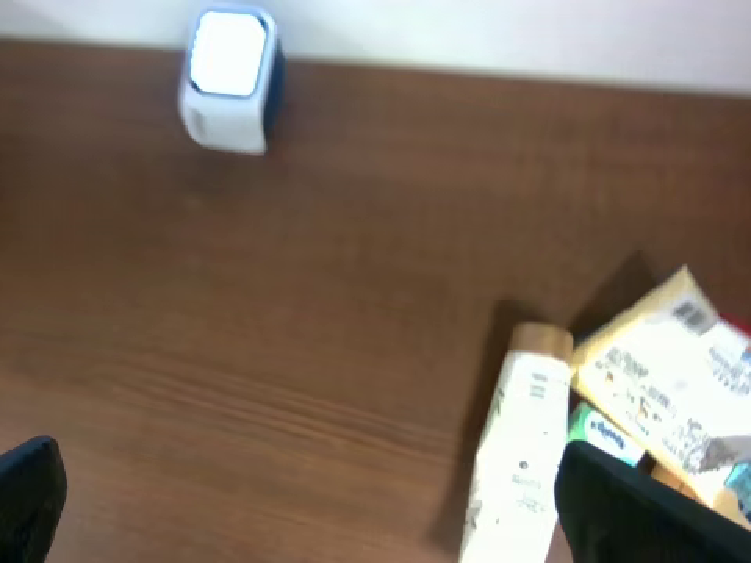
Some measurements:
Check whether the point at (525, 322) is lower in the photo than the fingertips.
no

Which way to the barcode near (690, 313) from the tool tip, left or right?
right

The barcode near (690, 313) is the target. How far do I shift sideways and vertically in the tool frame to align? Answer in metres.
0.292 right, then 0.113 down

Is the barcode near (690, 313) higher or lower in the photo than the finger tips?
higher

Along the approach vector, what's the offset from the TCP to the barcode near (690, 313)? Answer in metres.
0.271

